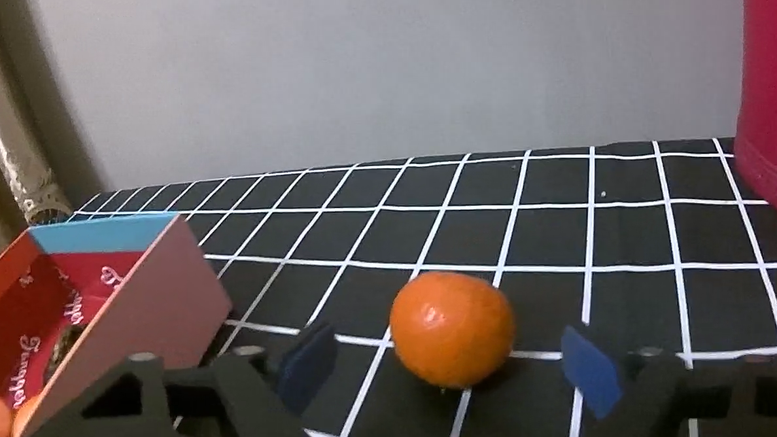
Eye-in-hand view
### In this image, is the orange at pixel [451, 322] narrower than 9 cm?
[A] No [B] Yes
B

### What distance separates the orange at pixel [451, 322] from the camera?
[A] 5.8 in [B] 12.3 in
A

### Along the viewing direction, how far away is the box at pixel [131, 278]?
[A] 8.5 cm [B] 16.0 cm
B

